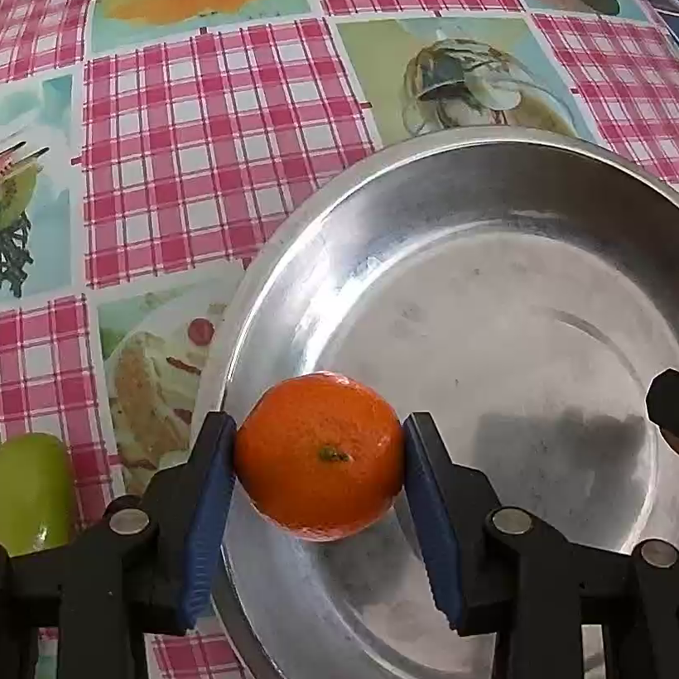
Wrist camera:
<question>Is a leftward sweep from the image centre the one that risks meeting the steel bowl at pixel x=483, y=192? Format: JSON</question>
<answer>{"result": "no"}</answer>
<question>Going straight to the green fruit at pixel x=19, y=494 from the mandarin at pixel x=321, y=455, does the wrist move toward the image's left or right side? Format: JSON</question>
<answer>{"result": "left"}</answer>
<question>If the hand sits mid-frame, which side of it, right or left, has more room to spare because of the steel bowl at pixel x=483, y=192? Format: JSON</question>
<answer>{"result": "left"}</answer>
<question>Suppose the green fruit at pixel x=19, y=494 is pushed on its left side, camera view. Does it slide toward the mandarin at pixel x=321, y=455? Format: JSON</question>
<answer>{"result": "yes"}</answer>
